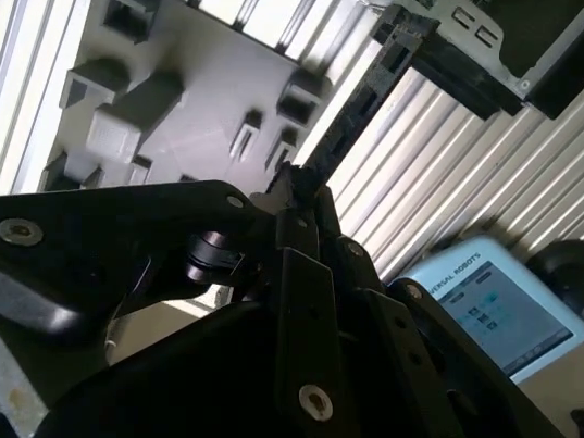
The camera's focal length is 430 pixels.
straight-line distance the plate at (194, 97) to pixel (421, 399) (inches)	13.8
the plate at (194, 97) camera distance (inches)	14.8
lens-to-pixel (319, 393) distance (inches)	2.6
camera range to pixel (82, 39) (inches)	13.9
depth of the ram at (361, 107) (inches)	5.6
